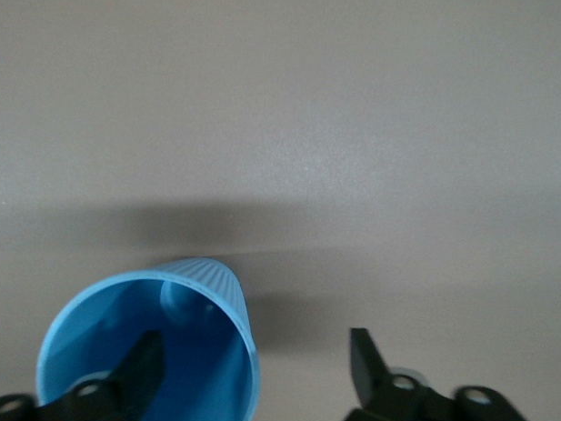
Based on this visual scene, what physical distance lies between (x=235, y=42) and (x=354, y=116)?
9.0 centimetres

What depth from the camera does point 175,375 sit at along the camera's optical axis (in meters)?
0.196

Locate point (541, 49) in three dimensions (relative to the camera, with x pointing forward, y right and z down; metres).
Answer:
(0.232, 0.174, -0.107)

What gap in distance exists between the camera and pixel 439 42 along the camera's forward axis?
22.9 centimetres

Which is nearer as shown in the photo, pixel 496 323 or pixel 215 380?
pixel 215 380

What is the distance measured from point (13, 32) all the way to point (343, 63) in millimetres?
208

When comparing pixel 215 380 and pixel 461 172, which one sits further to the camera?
pixel 461 172

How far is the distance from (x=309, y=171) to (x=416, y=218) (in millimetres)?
79

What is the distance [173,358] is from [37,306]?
4.00 inches

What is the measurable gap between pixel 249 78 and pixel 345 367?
0.672 ft

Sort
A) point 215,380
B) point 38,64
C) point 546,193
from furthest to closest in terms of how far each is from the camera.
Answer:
1. point 546,193
2. point 38,64
3. point 215,380

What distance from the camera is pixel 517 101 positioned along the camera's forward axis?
234mm

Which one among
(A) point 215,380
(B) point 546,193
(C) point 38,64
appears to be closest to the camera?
(A) point 215,380

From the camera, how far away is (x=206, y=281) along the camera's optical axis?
0.163 metres

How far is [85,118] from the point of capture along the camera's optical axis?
22.3 cm

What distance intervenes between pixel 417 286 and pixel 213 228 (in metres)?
0.144

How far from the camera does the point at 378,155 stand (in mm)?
233

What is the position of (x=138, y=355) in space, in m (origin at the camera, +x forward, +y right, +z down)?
(0.129, -0.052, 0.054)

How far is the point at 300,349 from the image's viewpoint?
0.785ft

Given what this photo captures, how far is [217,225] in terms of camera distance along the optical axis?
0.760ft

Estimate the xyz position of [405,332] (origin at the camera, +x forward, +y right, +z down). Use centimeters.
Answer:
(24.2, 8.6, 8.4)

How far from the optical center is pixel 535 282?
0.799ft
